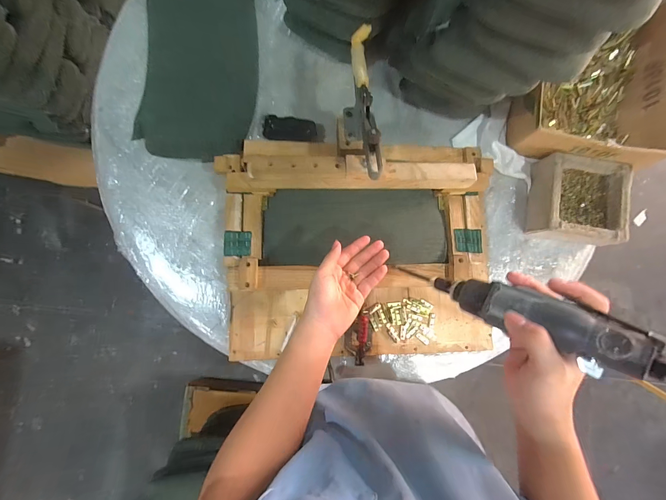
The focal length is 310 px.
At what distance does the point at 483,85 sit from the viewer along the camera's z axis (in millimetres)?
554

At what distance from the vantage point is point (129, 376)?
1.409m

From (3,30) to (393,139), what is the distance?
106.9 centimetres

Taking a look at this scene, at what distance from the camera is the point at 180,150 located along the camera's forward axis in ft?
1.928

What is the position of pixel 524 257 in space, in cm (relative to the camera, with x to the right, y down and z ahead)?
(42.7, 1.6, 68.4)

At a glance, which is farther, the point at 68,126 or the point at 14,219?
the point at 14,219

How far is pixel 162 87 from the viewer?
59.5 centimetres

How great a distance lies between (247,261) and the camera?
56.4cm

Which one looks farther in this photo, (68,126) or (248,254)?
(68,126)

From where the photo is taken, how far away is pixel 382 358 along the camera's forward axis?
650 millimetres

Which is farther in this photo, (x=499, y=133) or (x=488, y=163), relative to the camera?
(x=499, y=133)

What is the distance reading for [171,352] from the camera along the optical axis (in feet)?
4.578

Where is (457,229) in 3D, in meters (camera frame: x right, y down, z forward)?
(0.253, -0.043, 0.624)

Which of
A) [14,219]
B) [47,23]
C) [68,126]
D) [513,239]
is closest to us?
[513,239]

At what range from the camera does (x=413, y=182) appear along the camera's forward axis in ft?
1.810

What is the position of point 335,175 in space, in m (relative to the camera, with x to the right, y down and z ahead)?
(0.005, -0.128, 0.530)

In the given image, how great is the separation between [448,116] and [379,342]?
20.55 inches

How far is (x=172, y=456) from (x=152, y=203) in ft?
2.599

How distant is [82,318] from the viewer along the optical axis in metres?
1.379

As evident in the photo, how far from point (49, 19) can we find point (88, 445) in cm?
172.2

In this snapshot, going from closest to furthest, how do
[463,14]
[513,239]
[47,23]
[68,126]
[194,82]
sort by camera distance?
[463,14]
[194,82]
[513,239]
[47,23]
[68,126]

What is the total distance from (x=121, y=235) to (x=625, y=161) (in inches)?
41.91

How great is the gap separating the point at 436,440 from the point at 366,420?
0.296ft
